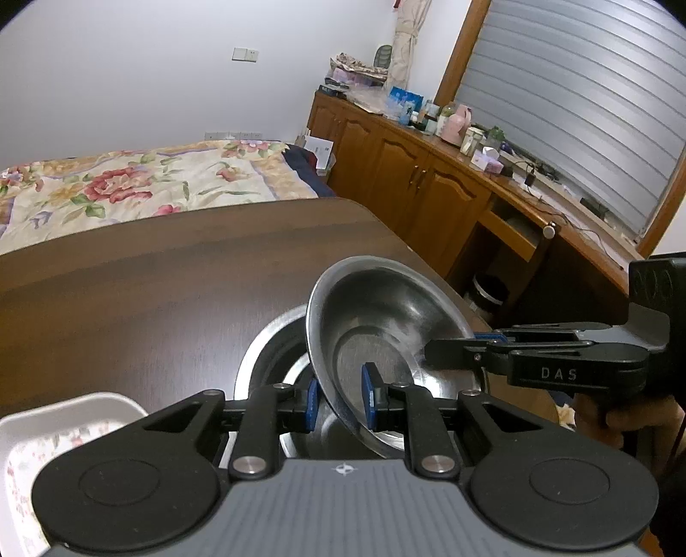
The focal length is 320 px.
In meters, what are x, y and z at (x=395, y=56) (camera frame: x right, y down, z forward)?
(0.328, -1.627, 1.683)

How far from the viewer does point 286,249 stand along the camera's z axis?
0.381 m

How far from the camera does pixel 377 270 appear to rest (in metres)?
0.203

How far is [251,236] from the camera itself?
38.0 centimetres

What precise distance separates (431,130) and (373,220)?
4.903ft

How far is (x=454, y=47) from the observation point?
1.466 meters

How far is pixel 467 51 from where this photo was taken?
143.7cm

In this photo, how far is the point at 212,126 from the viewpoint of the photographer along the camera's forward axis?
1789mm

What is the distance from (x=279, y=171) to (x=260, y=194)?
0.244m

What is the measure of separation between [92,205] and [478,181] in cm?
146.2

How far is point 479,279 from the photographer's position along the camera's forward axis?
5.170 ft

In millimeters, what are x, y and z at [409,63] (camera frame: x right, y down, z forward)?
(420, -1592, 1705)

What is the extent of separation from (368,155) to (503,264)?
97.0 centimetres

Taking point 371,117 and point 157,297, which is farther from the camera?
point 371,117

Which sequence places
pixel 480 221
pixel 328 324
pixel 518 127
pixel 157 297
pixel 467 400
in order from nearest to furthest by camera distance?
1. pixel 467 400
2. pixel 328 324
3. pixel 157 297
4. pixel 480 221
5. pixel 518 127

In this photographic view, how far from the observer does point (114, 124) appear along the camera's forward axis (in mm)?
1343

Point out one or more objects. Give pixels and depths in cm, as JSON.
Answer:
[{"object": "dark counter", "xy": [149, 291], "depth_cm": 27.0}]
